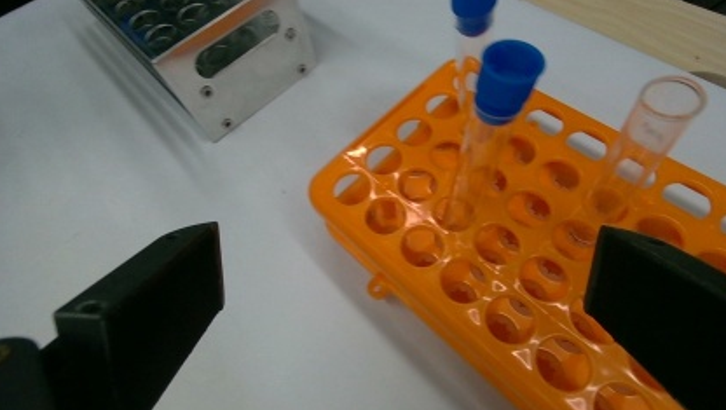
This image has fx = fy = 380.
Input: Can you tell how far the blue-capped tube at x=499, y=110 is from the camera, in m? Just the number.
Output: 0.106
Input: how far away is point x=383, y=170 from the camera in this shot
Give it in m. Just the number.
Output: 0.187
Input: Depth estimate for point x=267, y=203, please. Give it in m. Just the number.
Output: 0.245
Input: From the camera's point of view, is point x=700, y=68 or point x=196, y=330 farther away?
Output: point x=700, y=68
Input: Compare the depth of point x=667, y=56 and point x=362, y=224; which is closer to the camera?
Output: point x=362, y=224
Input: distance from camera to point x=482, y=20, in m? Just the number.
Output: 0.131
